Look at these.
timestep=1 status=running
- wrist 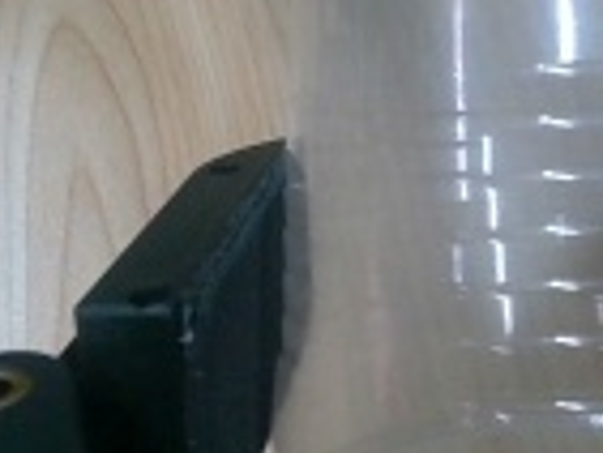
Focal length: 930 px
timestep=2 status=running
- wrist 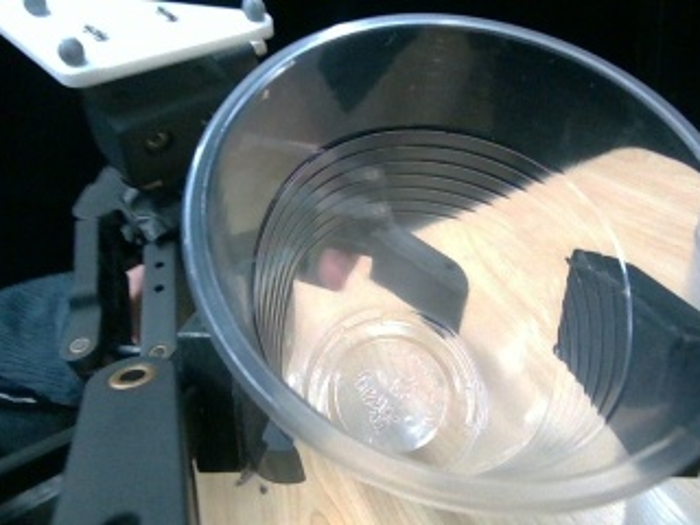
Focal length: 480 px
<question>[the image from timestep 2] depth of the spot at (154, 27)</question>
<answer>Around 14.9 cm.</answer>
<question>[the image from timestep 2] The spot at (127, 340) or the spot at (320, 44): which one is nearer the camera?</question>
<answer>Going with the spot at (320, 44).</answer>
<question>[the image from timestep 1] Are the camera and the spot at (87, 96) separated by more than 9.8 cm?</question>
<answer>Yes.</answer>
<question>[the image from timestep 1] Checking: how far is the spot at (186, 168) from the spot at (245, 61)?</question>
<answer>The distance is about 3.2 cm.</answer>
